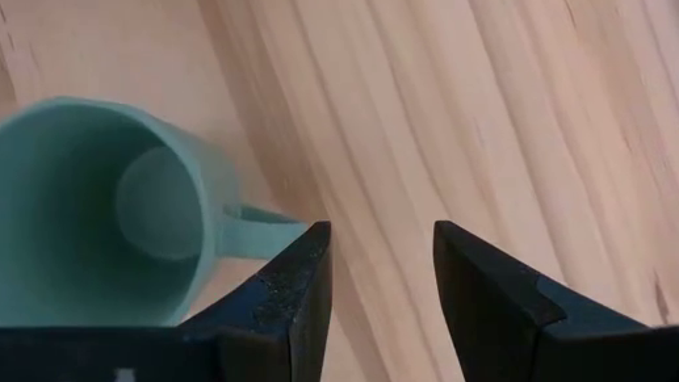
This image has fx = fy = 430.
(1) how far left or right do the fingers have to go to be in line with the green mug
Solution: 13.4 cm left
(2) Give the along-axis distance from the fingertip plane to the green mug.
Solution: 9.0 cm
